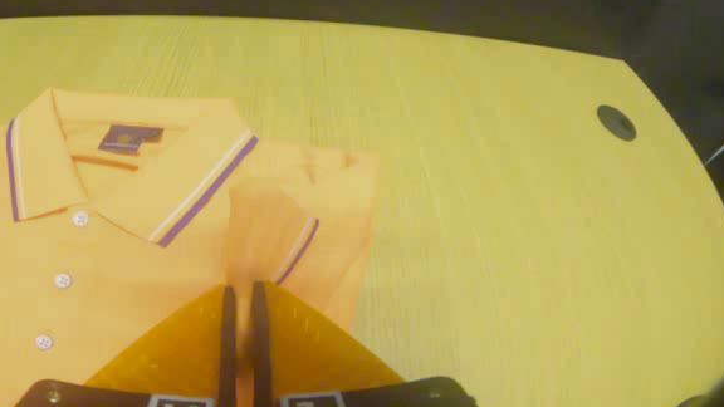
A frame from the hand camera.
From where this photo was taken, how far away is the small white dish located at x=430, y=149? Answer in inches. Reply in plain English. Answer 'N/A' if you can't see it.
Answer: N/A
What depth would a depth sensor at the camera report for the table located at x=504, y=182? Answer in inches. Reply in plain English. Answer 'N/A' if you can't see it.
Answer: The table located at x=504, y=182 sits 10.9in from the camera.
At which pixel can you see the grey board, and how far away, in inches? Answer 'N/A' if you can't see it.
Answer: N/A
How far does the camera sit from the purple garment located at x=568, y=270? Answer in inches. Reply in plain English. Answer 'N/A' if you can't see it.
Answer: N/A
